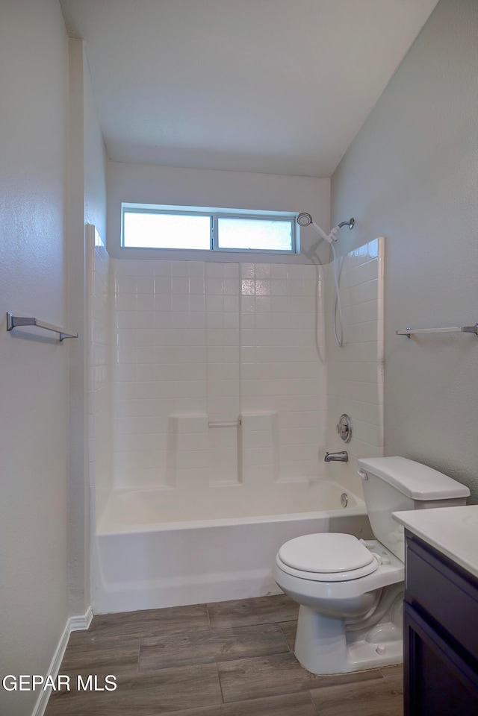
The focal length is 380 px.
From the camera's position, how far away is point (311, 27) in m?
1.67

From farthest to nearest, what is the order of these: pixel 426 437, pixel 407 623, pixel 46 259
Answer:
1. pixel 426 437
2. pixel 46 259
3. pixel 407 623

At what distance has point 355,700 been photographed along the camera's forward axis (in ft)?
4.47

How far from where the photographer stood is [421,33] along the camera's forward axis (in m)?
1.70

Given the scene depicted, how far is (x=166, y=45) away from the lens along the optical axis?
68.4 inches

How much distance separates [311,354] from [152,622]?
1.86m

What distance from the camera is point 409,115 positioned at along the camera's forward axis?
1808mm

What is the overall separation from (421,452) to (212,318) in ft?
5.03

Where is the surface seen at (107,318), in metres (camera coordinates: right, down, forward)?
(-0.83, -0.25, 2.37)

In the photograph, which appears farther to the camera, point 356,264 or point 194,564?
point 356,264

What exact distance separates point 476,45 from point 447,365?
3.98 ft

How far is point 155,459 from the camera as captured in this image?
2535 mm

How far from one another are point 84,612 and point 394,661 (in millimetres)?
1356

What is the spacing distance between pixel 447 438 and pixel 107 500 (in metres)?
1.80

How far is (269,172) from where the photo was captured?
270 cm

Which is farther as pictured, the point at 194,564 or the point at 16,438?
the point at 194,564

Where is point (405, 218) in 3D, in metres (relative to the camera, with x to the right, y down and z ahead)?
(0.82, -0.69, 1.85)

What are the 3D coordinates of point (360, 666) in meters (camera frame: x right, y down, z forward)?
(0.48, 1.23, 1.50)

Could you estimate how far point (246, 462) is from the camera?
261 centimetres

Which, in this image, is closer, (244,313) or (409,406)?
(409,406)

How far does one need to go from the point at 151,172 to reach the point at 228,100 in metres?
0.77

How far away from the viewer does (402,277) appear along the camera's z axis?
188 cm

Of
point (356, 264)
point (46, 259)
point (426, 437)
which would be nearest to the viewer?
point (46, 259)
